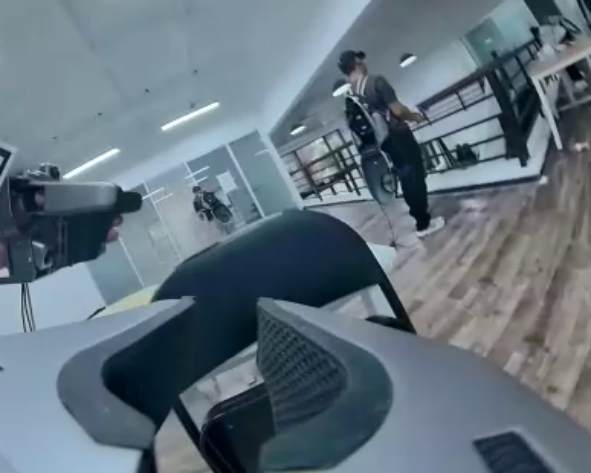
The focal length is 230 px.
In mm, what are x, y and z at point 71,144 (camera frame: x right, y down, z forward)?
(-4900, -1884, 3237)

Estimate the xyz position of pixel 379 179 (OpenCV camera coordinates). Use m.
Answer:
(0.726, -0.460, 1.959)

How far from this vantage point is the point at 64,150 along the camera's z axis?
3.239 meters

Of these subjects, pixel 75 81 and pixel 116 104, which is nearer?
pixel 75 81

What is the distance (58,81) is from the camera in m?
1.605

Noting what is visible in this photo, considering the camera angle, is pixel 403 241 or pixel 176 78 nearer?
pixel 403 241

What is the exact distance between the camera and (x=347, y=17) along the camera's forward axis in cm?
199.0

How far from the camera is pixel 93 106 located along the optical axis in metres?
2.544

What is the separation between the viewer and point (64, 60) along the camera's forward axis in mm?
1390

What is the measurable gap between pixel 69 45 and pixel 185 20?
1664 millimetres

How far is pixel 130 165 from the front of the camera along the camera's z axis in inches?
161.41

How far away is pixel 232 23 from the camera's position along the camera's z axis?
2.600m

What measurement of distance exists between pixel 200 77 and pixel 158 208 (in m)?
3.062

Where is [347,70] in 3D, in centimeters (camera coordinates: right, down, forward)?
(50.2, -131.0, 163.1)

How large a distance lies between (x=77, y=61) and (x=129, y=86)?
1.165 metres

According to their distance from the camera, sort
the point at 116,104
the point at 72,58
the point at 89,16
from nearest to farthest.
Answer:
the point at 89,16
the point at 72,58
the point at 116,104

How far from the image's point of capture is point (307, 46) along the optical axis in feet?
8.973

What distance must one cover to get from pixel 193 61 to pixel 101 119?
7.287 ft

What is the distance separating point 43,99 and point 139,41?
180.1 cm

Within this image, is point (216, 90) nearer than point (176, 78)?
No

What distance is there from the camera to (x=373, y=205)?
138.86 inches

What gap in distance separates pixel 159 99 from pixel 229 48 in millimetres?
1845

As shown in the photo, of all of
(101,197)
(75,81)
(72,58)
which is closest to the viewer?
(101,197)
